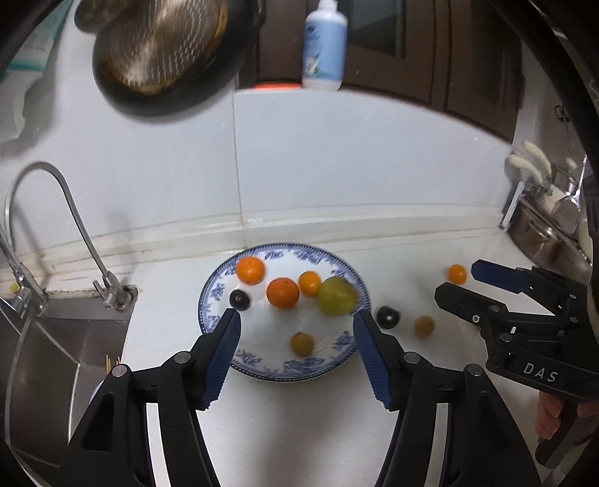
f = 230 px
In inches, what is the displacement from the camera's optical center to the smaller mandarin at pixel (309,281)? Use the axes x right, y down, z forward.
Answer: (0.6, 1.4, 11.6)
